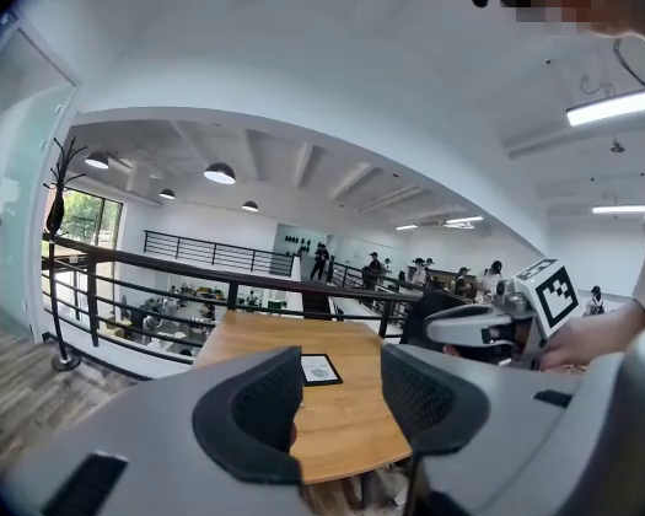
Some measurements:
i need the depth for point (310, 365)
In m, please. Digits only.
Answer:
0.73
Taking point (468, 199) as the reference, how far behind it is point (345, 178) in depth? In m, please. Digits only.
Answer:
3.86
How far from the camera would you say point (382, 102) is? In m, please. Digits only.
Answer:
1.44
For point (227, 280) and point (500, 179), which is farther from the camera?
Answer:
point (500, 179)
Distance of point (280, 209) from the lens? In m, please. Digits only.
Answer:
6.84
